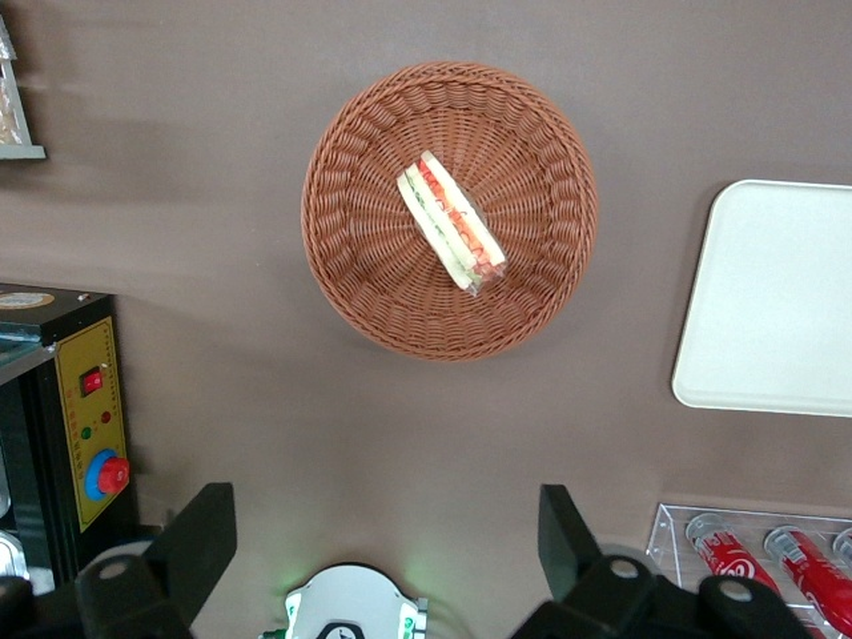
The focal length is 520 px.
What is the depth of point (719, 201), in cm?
54.5
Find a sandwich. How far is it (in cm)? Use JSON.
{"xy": [453, 221], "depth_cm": 47.4}
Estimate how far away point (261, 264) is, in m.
0.586
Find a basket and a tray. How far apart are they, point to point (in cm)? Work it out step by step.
Basket: at (361, 175), depth ≈ 53.9 cm
Tray: at (779, 300), depth ≈ 58.2 cm
Offset in the image plane ≈ 48.5 cm
Depth offset = 58.2 - 53.9 = 4.3 cm
Distance = √(offset in the image plane² + depth offset²) = √(48.5² + 4.3²) = 48.7 cm
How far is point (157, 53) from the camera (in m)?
0.519
